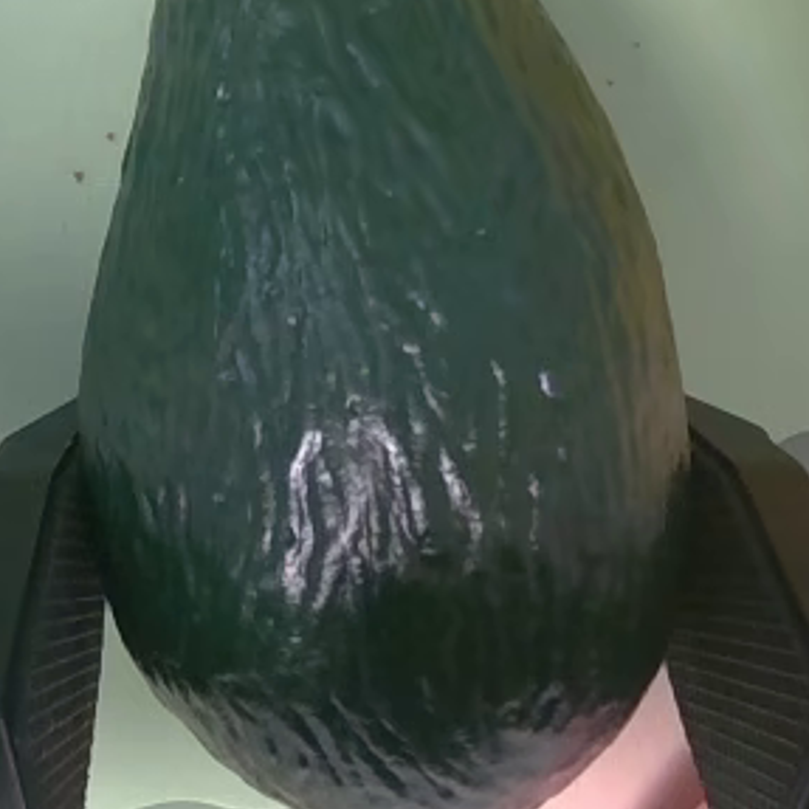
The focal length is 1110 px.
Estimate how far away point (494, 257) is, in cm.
8.7
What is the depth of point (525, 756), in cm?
9.2
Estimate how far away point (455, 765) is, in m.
0.091
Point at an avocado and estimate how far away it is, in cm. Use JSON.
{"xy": [387, 435], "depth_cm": 8.5}
